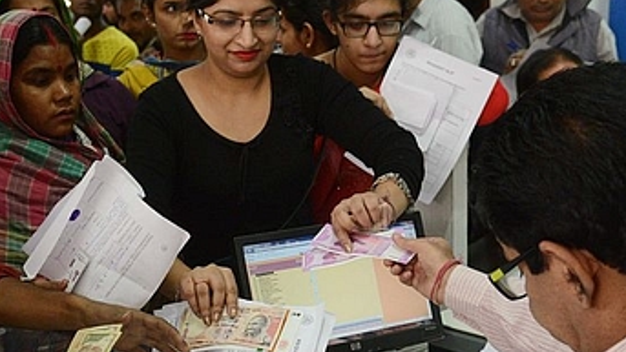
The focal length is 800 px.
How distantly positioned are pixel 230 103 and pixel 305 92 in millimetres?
174

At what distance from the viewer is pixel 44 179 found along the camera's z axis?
1762 mm

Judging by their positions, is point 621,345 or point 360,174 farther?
point 360,174

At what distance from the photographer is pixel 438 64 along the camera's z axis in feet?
6.38

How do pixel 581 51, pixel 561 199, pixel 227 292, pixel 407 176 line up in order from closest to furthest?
pixel 561 199 → pixel 227 292 → pixel 407 176 → pixel 581 51

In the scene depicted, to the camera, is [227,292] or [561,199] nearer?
[561,199]

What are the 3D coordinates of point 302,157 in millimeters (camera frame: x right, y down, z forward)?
(-25, -40, 1792)

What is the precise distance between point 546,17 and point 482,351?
7.48ft

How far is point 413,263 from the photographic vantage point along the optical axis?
4.63ft

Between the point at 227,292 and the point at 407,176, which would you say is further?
the point at 407,176

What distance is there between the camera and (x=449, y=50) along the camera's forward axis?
9.58ft

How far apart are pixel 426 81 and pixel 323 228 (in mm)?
607

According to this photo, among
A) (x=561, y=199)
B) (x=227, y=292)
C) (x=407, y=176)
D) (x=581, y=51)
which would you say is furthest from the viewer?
(x=581, y=51)

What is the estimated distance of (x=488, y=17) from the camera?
12.2 ft

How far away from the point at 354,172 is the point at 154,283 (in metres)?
0.65

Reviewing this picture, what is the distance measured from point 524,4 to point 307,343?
8.63 ft

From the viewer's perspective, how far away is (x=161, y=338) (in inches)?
52.0

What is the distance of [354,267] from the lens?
1530 millimetres

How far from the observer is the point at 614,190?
74 centimetres

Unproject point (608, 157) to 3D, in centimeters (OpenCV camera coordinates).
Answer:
(27, -2, 74)

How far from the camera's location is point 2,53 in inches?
68.6

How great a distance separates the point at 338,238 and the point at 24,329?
591 mm

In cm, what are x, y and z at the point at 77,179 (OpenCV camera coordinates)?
(-53, 1, 181)
